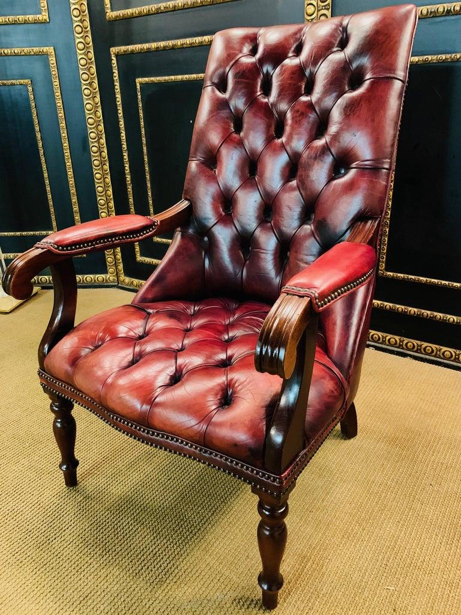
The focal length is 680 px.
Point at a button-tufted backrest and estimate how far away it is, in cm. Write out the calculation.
Position in the image: (287, 150)
Endpoints: (186, 298), (388, 7)
Apparent span = sqrt((388 - 186)^2 + (298 - 7)^2) = 354 px
Physical span ≈ 79.4 cm
Distance = focal length * physical span / apparent span = 680 * 79.4 / 354 = 152.5 cm
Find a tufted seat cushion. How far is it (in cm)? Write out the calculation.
Position in the image: (189, 373)
Endpoints: (59, 343), (342, 405)
Apparent span = sqrt((342 - 59)^2 + (405 - 343)^2) = 290 px
Physical span ≈ 55.0 cm
Distance = focal length * physical span / apparent span = 680 * 55.0 / 290 = 129.0 cm
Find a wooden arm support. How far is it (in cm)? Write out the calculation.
Position in the image: (293, 362)
Endpoints: (267, 469), (358, 222)
Apparent span = sqrt((358 - 267)^2 + (469 - 222)^2) = 263 px
Physical span ≈ 43.2 cm
Distance = focal length * physical span / apparent span = 680 * 43.2 / 263 = 111.7 cm
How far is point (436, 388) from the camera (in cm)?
189.6
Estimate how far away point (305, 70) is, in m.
1.499
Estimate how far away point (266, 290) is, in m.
1.562
